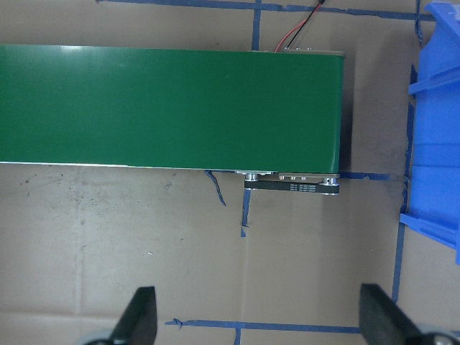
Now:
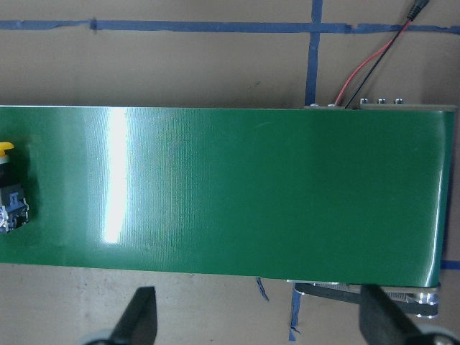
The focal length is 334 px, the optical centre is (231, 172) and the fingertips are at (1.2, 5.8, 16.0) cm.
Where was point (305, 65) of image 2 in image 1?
[250, 32]
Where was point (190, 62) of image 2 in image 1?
[168, 26]
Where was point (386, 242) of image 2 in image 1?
[302, 141]
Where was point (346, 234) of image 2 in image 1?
[274, 136]
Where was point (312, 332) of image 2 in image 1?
[258, 229]
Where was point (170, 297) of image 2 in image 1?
[150, 206]
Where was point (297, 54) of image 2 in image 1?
[245, 24]
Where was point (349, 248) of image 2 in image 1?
[276, 146]
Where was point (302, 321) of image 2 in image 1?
[251, 221]
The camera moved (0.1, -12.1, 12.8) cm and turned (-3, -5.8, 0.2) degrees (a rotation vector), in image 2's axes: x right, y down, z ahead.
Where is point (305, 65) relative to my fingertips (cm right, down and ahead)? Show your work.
Same point in image 1: (250, 32)
Lens distortion: small
Without the rotation = (250, 32) rotated by (3, 5.8, -0.2) degrees = (285, 9)
Shift in y = 9 − 65 = -56 px
Pixels from centre = 9 − 172 = -163 px
Depth = (focal length × move down − pixels from centre × move ahead) / shift = (334 × (-12.1) − (-163) × 12.8) / (-56) = (-4041.4 − (-2086.4)) / (-56) = -1955 / (-56) = 34.9 cm
Right of the camera = (x − centre x) × depth / focal length = (305 − 231) × 34.9 / 334 = 7.7 cm
Down from the camera = (y − centre y) × depth / focal length = (65 − 172) × 34.9 / 334 = -11.2 cm
Offset = (right, down, depth) − fingertips = (7.7, -11.2, 34.9) − (1.2, 5.8, 16.0) = (6.5, -17.0, 18.9) cm
Between the fingers? no
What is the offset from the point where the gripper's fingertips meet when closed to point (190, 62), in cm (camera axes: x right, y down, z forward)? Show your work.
Same point in image 1: (168, 26)
Lens distortion: small
Without the rotation = (168, 26) rotated by (3, 5.8, -0.2) degrees = (201, 7)
Shift in y = 7 − 62 = -55 px
Pixels from centre = 7 − 172 = -165 px
Depth = (focal length × move down − pixels from centre × move ahead) / shift = (334 × (-12.1) − (-165) × 12.8) / (-55) = (-4041.4 − (-2112)) / (-55) = -1929.4 / (-55) = 35.1 cm
Right of the camera = (x − centre x) × depth / focal length = (190 − 231) × 35.1 / 334 = -4.3 cm
Down from the camera = (y − centre y) × depth / focal length = (62 − 172) × 35.1 / 334 = -11.6 cm
Offset = (right, down, depth) − fingertips = (-4.3, -11.6, 35.1) − (1.2, 5.8, 16.0) = (-5.5, -17.4, 19.1) cm
Between the fingers? no
